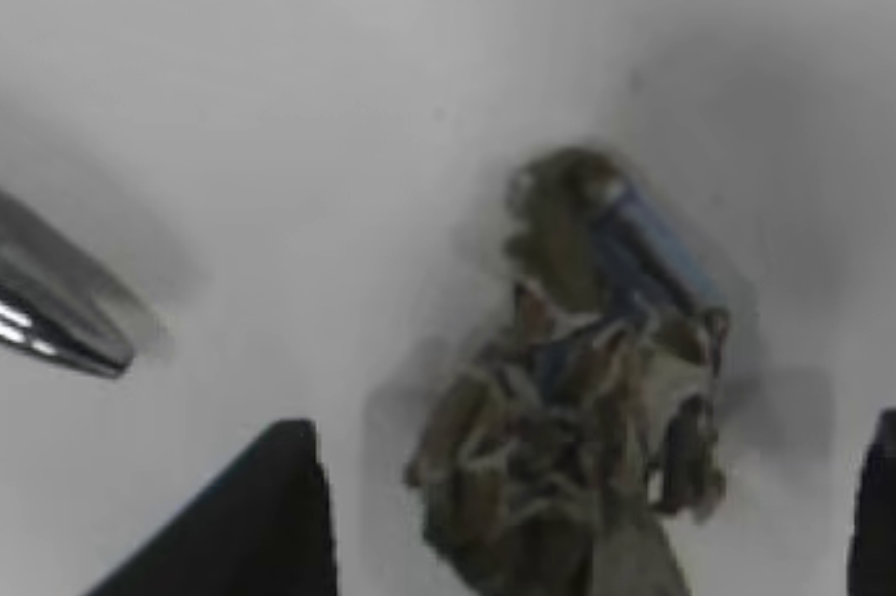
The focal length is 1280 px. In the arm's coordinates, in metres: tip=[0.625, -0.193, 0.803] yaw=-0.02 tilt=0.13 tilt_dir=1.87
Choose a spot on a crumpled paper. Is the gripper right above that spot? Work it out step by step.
Crumpled paper: at (542, 495)
Spot straight below the gripper: (585, 452)
Gap right in the picture ≈ -0.004 m
Gap up in the picture ≈ 0.003 m
Picture right, in the arm's axes = (cos(yaw), sin(yaw)) = (cos(-0.02), sin(-0.02)) = (1.000, -0.020)
Picture up, in the arm's axes = (-sin(yaw), cos(yaw)) = (0.020, 1.000)
Move = gap right × picture right + gap up × picture up = -0.004 × (1.000, -0.020) + 0.003 × (0.020, 1.000) = (-0.004, 0.003) m
Goal = tip + move = (0.625, -0.193) + (-0.004, 0.003) = (0.621, -0.190) m
Distance to move = √((-0.004)² + 0.003²) = 0.005 m
Lined up (within 0.02 m)? 0.005 < 0.02, so yes
